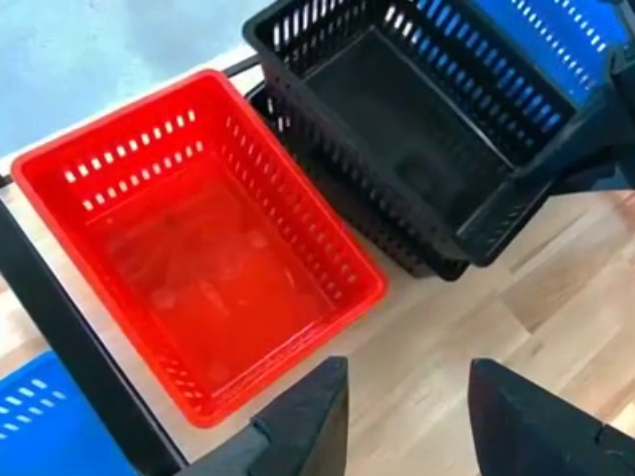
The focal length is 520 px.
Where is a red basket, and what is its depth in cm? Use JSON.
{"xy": [199, 265], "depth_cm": 30.6}
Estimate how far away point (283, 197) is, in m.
0.293
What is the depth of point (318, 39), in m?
0.346
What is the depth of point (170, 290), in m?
0.298
